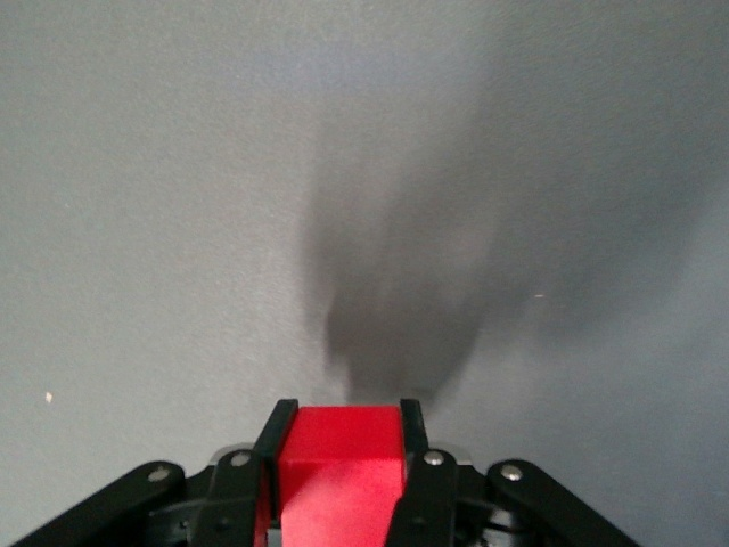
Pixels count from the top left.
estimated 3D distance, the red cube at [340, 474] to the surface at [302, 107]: 12.0 cm
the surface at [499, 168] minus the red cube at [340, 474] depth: 3.9 cm
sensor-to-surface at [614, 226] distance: 15.9 cm
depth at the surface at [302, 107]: 15.6 cm
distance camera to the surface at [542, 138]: 15.2 cm
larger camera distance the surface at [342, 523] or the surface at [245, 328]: the surface at [245, 328]
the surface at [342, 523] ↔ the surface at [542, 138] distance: 13.8 cm
